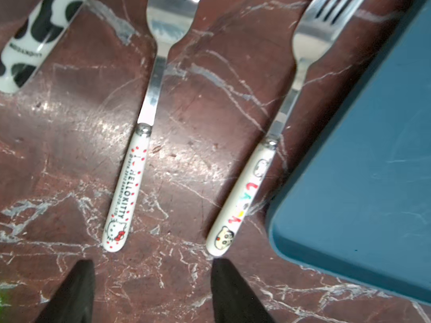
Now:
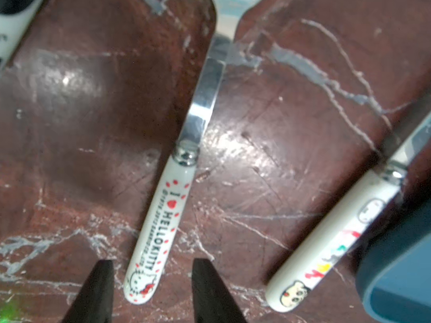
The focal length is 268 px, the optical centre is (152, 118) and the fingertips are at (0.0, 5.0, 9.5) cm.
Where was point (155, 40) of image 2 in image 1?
[124, 59]
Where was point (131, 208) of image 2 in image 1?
[108, 175]
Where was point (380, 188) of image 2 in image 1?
[264, 152]
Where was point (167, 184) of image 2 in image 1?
[132, 150]
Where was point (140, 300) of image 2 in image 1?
[114, 247]
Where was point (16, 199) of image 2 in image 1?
[27, 168]
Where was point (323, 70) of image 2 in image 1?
[222, 79]
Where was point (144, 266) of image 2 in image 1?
[117, 215]
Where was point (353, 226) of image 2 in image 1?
[252, 180]
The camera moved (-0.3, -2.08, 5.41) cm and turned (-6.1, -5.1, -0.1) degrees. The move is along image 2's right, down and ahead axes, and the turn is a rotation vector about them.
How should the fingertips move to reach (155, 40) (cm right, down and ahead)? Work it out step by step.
In image 1: (124, 59)
Lens distortion: small, but non-square pixels can throw off triangulation
Estimated depth ≈ 7.8 cm
Right of the camera ≈ 0.1 cm
Down from the camera ≈ -2.1 cm
Offset = (right, down, depth) − fingertips = (0.1, -2.1, 7.8) − (0.0, 5.0, 9.5) = (0.1, -7.1, -1.7) cm
Would closing now pinch that exact spot? no
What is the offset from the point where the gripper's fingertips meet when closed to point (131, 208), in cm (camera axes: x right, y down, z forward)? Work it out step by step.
In image 1: (108, 175)
Lens distortion: small
With the camera's turn undone = (108, 175) rotated by (6.1, 5.1, 0.1) degrees = (133, 145)
Parallax in y = 145 − 208 = -63 px
Pixels from centre = 145 − 118 = 27 px
Depth = (focal length × move down − pixels from centre × move ahead) / parallax = (268 × (-2.08) − 27 × 5.41) / (-63) = (-557.44 − 146.07) / (-63) = -703.51 / (-63) = 11.2 cm
Right of the camera ≈ -0.9 cm
Down from the camera ≈ 3.5 cm
Offset = (right, down, depth) − fingertips = (-0.9, 3.5, 11.2) − (0.0, 5.0, 9.5) = (-0.9, -1.5, 1.7) cm
Would closing now pinch that exact spot? no
